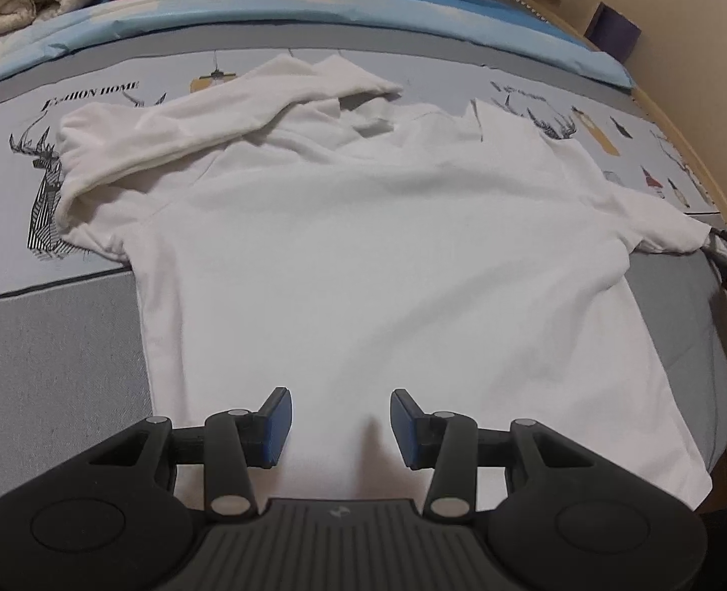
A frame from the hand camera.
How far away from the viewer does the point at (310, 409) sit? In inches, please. 8.0
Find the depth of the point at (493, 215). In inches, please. 12.9
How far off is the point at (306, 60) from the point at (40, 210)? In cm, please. 35.6
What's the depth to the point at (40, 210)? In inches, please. 8.6
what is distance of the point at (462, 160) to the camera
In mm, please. 357
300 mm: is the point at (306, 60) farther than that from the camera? Yes.
